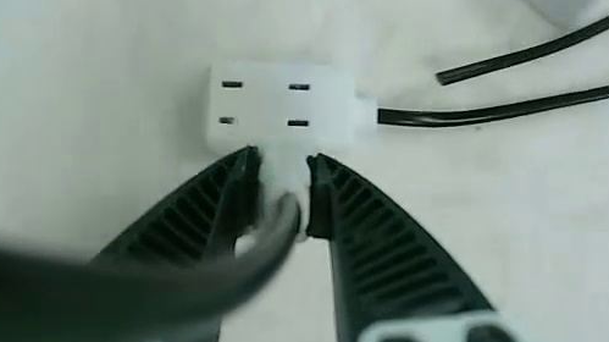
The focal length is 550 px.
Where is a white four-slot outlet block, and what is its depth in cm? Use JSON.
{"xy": [283, 103], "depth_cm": 17.7}
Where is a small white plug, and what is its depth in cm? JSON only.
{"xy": [278, 192], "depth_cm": 12.9}
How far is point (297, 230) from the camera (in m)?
0.124
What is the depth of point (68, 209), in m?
0.188
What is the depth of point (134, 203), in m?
0.188
